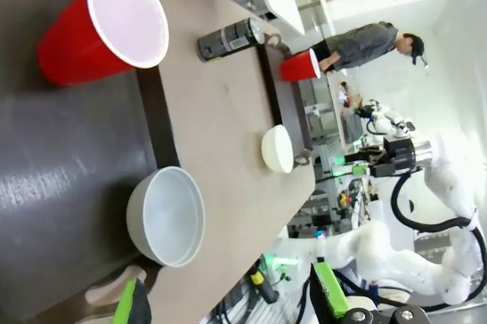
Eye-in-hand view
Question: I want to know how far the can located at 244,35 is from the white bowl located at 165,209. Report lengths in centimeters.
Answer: 31.6 cm.

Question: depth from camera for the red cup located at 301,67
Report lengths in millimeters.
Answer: 935 mm.

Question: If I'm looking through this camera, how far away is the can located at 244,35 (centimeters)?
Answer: 51.5 cm.

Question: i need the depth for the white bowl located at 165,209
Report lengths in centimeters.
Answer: 40.1 cm.

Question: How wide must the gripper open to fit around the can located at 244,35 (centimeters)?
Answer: 5.0 cm.

